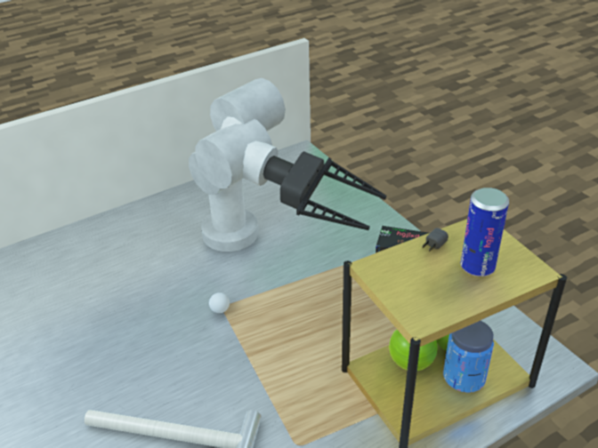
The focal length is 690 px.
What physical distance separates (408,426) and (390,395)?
11.1 centimetres

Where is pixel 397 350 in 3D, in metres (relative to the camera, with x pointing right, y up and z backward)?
(0.168, -0.217, -1.179)

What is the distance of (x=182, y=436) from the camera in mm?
1117

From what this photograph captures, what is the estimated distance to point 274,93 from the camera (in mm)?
1274

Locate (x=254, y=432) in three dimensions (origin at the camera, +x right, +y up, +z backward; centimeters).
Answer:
(-7.3, -33.9, -111.8)

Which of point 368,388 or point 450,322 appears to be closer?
point 450,322

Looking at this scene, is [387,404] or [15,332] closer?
[387,404]

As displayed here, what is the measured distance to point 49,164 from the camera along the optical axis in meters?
1.495

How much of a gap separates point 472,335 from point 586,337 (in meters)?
1.349

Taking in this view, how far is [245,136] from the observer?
1.209 m

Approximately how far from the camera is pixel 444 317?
0.986m

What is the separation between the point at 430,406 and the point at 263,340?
33.3cm

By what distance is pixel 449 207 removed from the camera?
2849mm

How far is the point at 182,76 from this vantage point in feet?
5.122

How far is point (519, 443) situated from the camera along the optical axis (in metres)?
1.972

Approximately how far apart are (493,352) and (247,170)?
54.8 centimetres

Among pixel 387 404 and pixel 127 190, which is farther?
pixel 127 190
